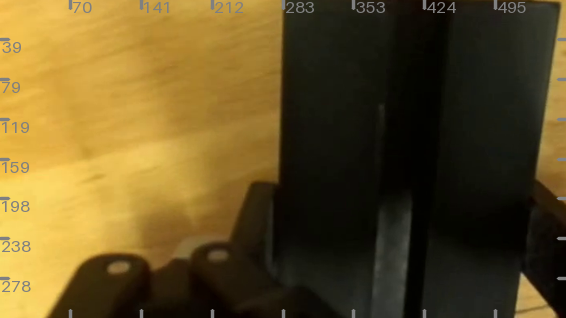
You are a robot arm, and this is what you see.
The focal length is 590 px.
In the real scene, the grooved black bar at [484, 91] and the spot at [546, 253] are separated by 4.4 cm, point to point.
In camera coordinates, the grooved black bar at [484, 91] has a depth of 13.5 cm.
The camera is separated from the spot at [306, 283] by 15.2 cm.
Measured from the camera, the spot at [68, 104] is 15.4 cm away.
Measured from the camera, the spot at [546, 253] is 14.5 cm away.
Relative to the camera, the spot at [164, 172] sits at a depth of 16.0 cm.
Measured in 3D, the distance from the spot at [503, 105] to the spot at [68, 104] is 10.8 cm.
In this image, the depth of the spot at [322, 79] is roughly 13.7 cm.
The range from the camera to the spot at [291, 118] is 14.2 cm.
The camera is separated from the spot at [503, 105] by 13.6 cm.
